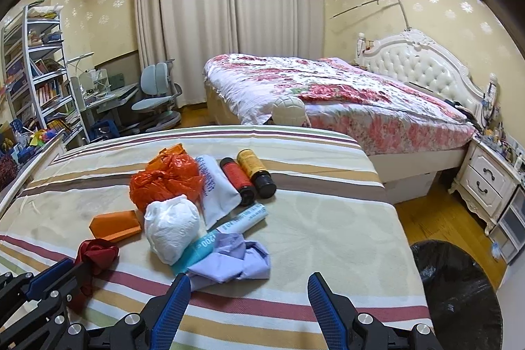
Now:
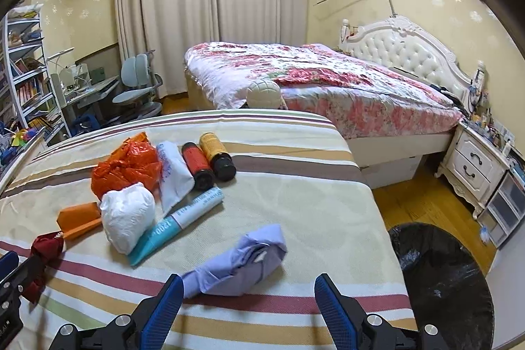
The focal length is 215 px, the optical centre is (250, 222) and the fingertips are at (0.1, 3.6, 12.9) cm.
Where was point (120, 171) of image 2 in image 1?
[162, 181]
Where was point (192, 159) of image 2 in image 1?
[234, 175]
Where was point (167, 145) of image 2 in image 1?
[207, 159]
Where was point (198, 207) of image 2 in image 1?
[244, 222]
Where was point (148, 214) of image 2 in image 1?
[196, 226]
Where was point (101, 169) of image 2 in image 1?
[142, 178]
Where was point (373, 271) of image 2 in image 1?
[400, 284]
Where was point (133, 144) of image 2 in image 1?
[173, 155]
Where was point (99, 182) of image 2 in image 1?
[139, 191]
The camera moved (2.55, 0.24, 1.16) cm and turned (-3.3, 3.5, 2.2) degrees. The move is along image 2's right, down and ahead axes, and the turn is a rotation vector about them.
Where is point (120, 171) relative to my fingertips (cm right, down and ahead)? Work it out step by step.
In image 1: (162, 181)
Lens distortion: too large to triangulate
Depth ≈ 17.1 cm
Right of the camera ≈ -12.2 cm
Down from the camera ≈ -4.8 cm
Offset = (right, down, depth) − fingertips = (-12.2, -4.8, 17.1) − (0.1, 3.6, 12.9) = (-12.3, -8.4, 4.2) cm
Would closing now pinch that exact spot? no
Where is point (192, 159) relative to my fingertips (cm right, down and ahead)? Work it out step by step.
In image 1: (234, 175)
Lens distortion: too large to triangulate
Depth ≈ 19.8 cm
Right of the camera ≈ -5.6 cm
Down from the camera ≈ -6.2 cm
Offset = (right, down, depth) − fingertips = (-5.6, -6.2, 19.8) − (0.1, 3.6, 12.9) = (-5.7, -9.8, 6.9) cm
Would closing now pinch that exact spot? no
